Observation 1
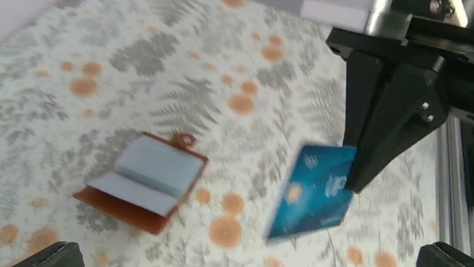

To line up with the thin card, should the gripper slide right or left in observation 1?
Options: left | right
right
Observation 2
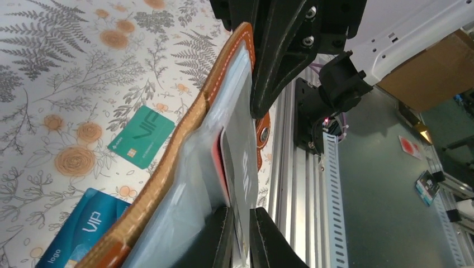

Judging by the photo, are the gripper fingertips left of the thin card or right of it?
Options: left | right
right
